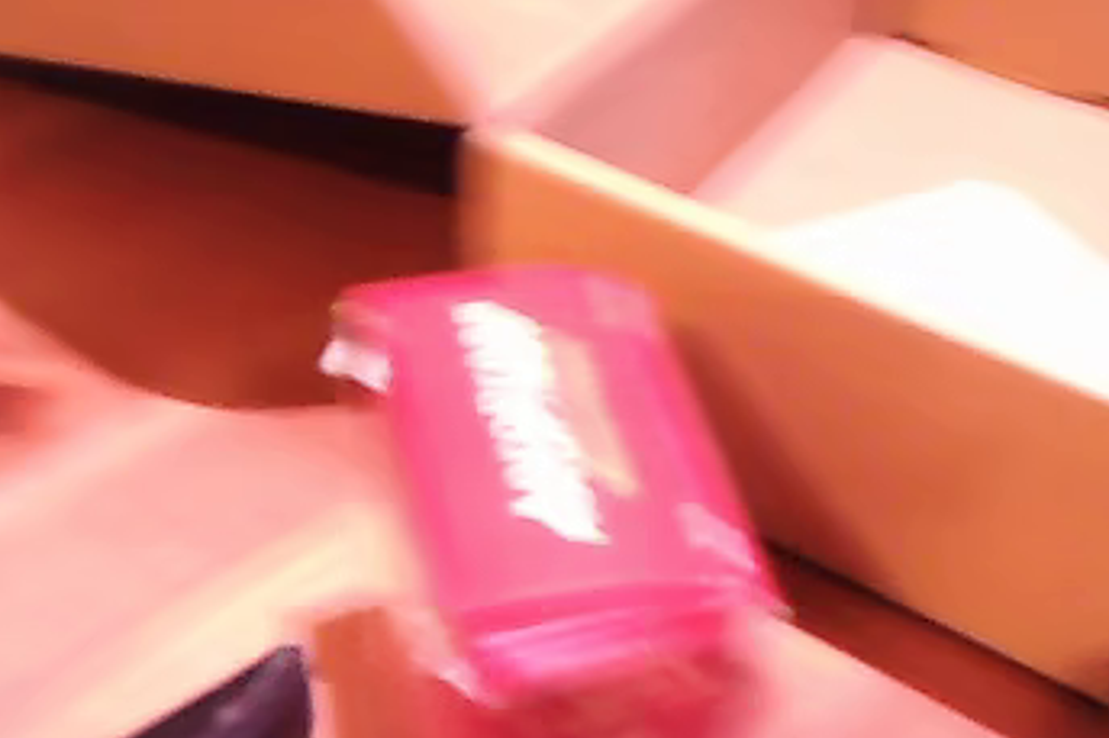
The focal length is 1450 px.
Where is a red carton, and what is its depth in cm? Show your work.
Pixel: (598, 581)
Endpoints: (421, 614), (756, 545)
Span in pixels = √((756 − 421)² + (614 − 545)²) = 342 px
Real span ≈ 4.6 cm
Distance = focal length × real span / span in pixels = 1450 × 4.6 / 342 = 19.5 cm
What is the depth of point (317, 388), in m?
0.30
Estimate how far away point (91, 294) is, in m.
0.32
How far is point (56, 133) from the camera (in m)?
0.36
